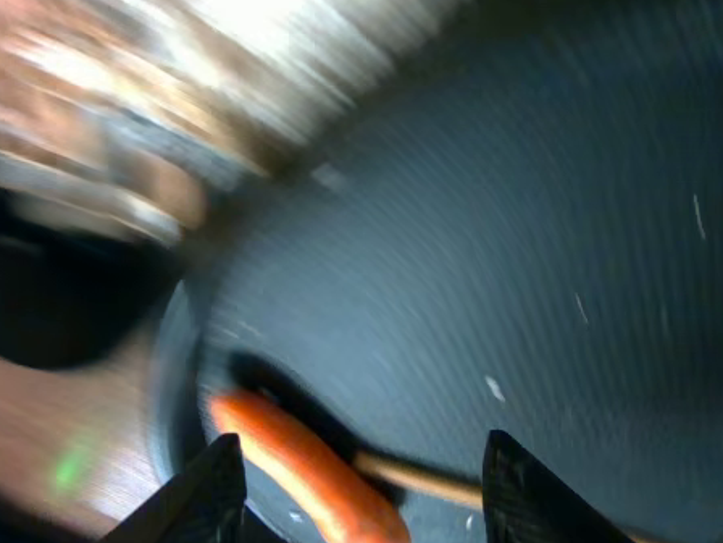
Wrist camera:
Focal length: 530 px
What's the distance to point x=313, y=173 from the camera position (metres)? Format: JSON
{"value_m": 0.148}
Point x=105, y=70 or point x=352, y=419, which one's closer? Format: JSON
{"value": "point x=105, y=70"}
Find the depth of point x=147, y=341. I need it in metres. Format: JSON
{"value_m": 0.191}
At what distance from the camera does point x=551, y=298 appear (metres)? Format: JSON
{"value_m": 0.178}
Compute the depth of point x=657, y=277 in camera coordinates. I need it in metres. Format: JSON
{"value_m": 0.172}
